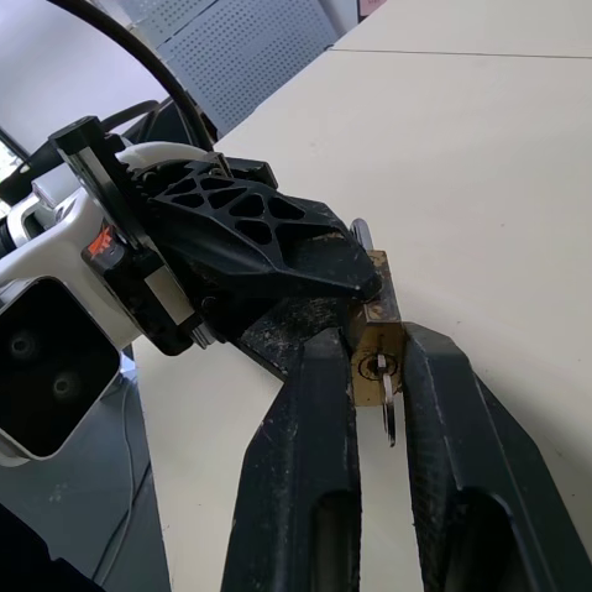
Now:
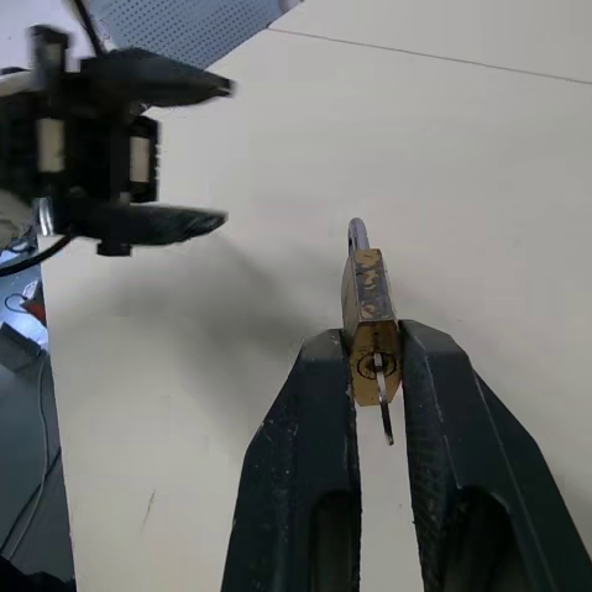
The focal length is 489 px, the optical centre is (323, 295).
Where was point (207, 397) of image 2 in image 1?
hidden
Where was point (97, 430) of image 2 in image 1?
[188, 472]
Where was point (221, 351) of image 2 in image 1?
hidden
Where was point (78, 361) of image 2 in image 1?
[165, 399]
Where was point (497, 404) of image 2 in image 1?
on the gripper
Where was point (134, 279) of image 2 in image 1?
hidden
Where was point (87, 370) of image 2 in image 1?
[174, 408]
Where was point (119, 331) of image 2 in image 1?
[203, 367]
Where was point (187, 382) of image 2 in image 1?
hidden
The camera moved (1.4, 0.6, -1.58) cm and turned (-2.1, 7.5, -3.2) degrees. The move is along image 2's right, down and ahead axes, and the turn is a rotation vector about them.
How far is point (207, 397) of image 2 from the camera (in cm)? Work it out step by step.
Same point in image 1: hidden, so can't triangulate
Estimated depth ~ 24.8 cm
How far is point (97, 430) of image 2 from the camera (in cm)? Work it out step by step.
Same point in image 1: (188, 472)
Lens distortion: small
With the camera's turn undone = (188, 472) rotated by (2.1, -7.5, 3.2) degrees = (109, 450)
Parallax in y = 450 - 430 = 20 px
Pixels from centre = 450 - 295 = 155 px
Depth = (focal length * move down - pixels from centre * move ahead) / parallax = (489 * 0.6 - 155 * (-1.58)) / 20 = (293.4 - (-244.9)) / 20 = 538.3 / 20 = 26.9 cm
